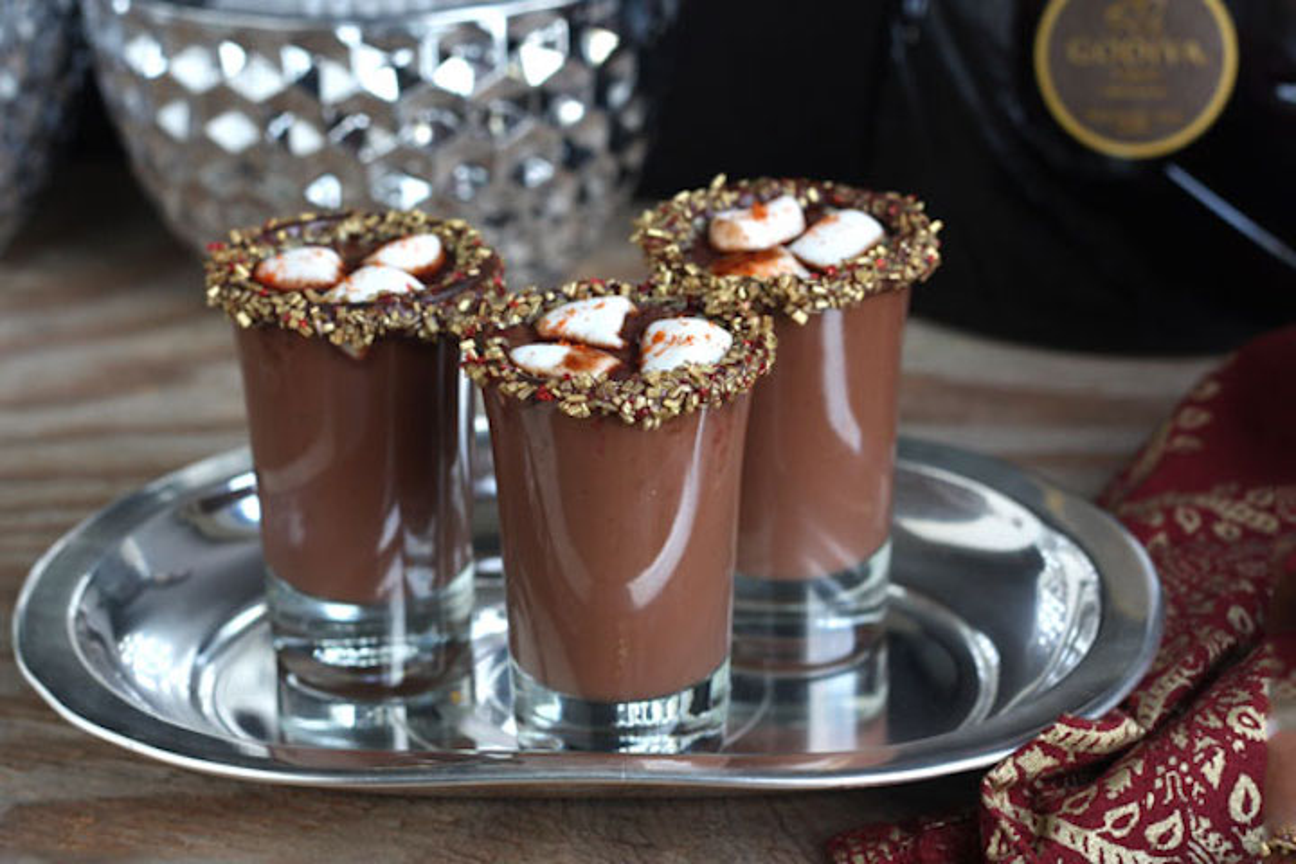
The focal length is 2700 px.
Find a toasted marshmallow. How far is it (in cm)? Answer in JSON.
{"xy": [564, 360], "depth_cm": 45.2}
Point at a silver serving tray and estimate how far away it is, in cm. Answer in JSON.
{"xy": [870, 720], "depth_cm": 50.7}
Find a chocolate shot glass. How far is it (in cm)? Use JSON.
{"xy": [809, 395], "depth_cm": 49.7}
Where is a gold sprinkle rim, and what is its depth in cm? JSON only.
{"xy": [789, 290], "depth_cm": 47.7}
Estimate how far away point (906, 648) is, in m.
0.534
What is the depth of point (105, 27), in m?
0.647
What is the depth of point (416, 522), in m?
0.500
